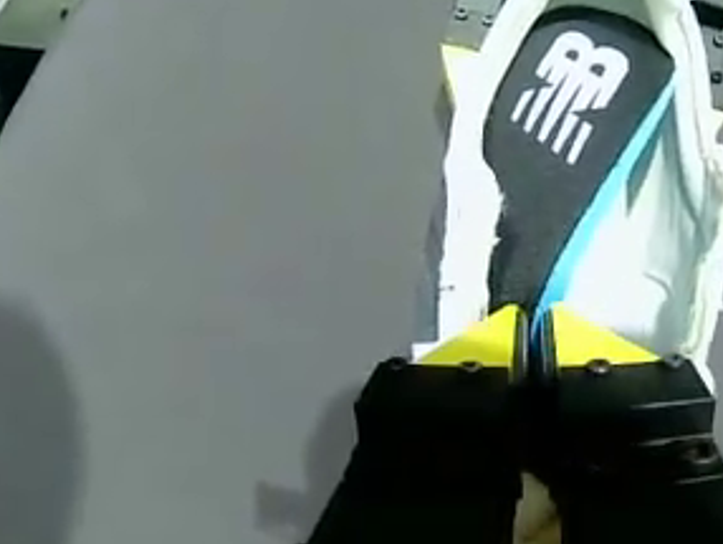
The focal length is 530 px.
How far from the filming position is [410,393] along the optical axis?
9.2cm

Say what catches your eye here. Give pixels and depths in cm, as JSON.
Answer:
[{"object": "insole", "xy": [572, 102], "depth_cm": 14.2}]

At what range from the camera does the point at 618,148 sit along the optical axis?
133mm

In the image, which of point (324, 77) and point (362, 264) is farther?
point (324, 77)

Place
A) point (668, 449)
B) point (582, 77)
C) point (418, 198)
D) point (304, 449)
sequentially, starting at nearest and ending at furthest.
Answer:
1. point (668, 449)
2. point (582, 77)
3. point (304, 449)
4. point (418, 198)

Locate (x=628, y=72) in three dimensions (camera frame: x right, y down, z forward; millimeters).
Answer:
(77, -57, 134)

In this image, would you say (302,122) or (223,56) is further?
(223,56)

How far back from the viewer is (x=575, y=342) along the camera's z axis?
10.1cm

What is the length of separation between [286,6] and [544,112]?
20.0 centimetres

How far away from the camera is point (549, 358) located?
101 millimetres

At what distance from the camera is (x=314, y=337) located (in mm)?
225

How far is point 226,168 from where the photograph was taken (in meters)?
0.257

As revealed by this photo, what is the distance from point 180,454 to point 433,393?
17.3 cm

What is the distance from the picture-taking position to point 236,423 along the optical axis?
8.70 inches

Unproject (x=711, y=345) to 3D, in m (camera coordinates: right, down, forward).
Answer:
(0.139, 0.039, 0.188)

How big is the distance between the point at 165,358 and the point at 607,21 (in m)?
0.226

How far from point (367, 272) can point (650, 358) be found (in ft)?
0.486

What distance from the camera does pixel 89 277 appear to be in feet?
0.836
